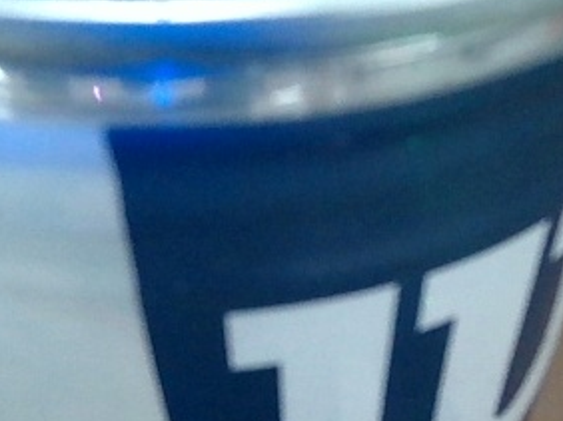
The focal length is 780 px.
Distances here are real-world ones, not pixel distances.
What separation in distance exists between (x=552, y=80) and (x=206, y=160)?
2.8cm

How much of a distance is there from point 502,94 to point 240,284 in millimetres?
24

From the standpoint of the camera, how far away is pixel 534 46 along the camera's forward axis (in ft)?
0.20

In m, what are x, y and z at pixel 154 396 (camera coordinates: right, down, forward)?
(-0.010, 0.015, 0.063)

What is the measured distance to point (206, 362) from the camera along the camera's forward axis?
60mm

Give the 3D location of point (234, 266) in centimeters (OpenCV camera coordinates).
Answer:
(-0.3, 0.4, 5.7)

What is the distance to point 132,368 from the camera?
61 mm

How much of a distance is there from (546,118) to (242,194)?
2.5cm

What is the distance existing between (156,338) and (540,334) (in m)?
0.11

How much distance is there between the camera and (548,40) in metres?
0.06

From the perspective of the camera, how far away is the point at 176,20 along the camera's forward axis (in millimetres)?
53

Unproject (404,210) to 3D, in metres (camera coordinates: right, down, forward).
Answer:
(0.009, 0.000, 0.059)

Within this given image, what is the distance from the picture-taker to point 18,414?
0.07m

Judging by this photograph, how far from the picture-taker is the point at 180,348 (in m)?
0.06

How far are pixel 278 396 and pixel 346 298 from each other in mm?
10

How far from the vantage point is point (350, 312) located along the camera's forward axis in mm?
60

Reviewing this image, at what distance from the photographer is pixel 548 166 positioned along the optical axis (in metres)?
0.06
